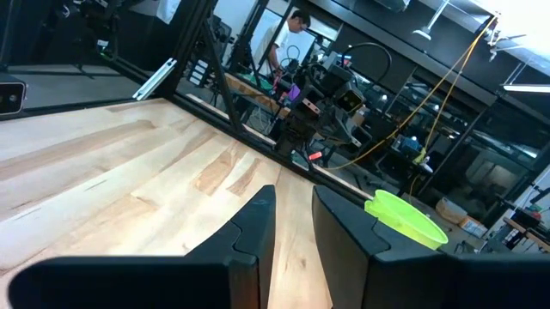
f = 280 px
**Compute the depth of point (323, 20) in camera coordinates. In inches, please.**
Roughly 174.7 in

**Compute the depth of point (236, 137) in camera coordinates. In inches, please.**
Roughly 30.4 in

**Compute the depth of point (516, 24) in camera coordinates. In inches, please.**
Roughly 130.3 in

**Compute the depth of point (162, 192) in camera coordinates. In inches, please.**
Roughly 15.6 in

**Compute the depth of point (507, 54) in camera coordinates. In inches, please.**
Roughly 158.6 in

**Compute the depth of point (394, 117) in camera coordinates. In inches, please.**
Roughly 176.4 in

